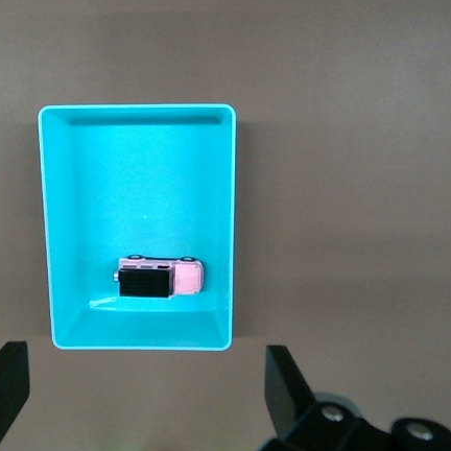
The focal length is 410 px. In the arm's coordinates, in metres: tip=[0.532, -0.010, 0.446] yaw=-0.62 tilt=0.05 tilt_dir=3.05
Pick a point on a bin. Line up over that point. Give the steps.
Bin: at (66, 224)
Going straight down, the gripper lands at: (179, 205)
Offset right in the picture ≈ -0.158 m
Offset up in the picture ≈ -0.020 m
Picture right, in the arm's axes = (cos(yaw), sin(yaw)) = (cos(-0.62), sin(-0.62)) = (0.814, -0.581)
Picture up, in the arm's axes = (-sin(yaw), cos(yaw)) = (0.581, 0.814)
Move = offset right × picture right + offset up × picture up = -0.158 × (0.814, -0.581) + (-0.020) × (0.581, 0.814) = (-0.140, 0.076) m
New position = tip + move = (0.532, -0.010) + (-0.140, 0.076) = (0.392, 0.066) m
Distance to move = √((-0.140)² + 0.076²) = 0.159 m
Already lined up (within 0.02 m)? 0.159 ≥ 0.02, so no
